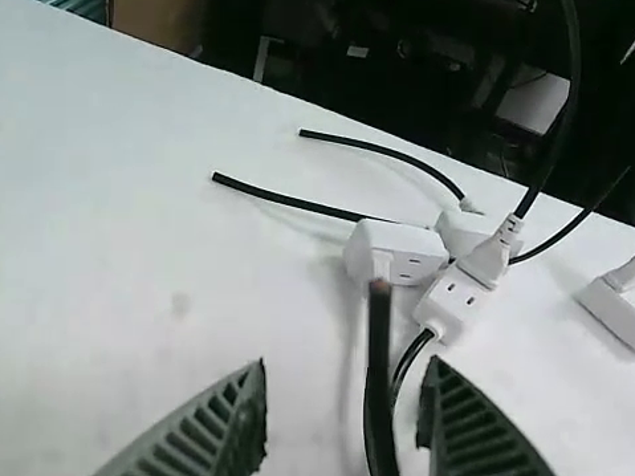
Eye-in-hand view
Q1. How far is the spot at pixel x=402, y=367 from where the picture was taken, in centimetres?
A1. about 29.0 centimetres

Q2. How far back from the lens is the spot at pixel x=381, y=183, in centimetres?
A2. about 41.8 centimetres

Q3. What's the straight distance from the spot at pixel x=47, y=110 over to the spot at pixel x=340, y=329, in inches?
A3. about 9.7 inches

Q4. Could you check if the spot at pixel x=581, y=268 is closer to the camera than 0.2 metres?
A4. no

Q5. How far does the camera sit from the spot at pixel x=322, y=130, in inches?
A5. about 18.0 inches

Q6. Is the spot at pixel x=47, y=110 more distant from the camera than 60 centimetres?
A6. no

